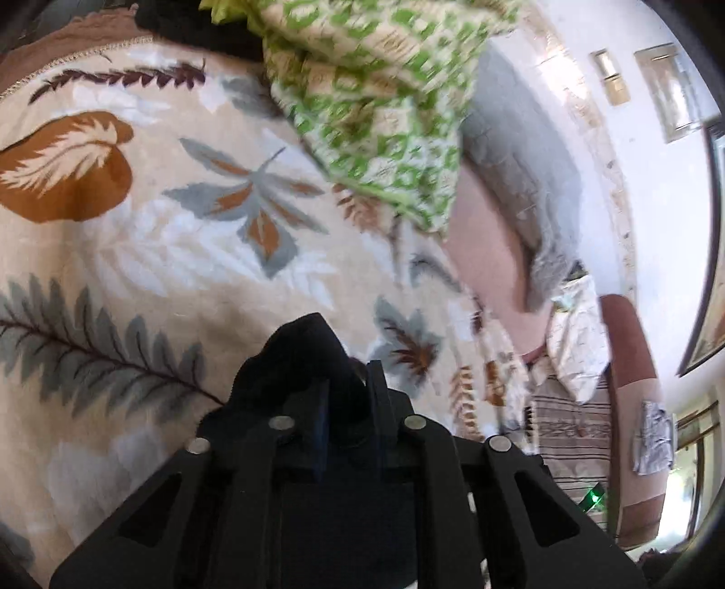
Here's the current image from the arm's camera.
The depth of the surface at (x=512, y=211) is 0.475 metres.
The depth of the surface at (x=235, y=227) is 0.205 metres.
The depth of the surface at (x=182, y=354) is 0.147 metres.
